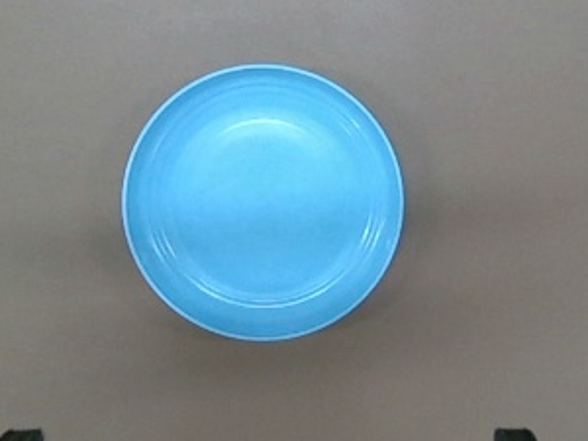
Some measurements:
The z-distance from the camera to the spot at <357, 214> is 0.553 m.
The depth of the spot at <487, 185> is 0.561 m.
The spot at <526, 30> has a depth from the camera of 0.538 m.
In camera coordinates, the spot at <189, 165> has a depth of 0.550 m.
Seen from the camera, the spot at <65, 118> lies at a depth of 0.548 m.
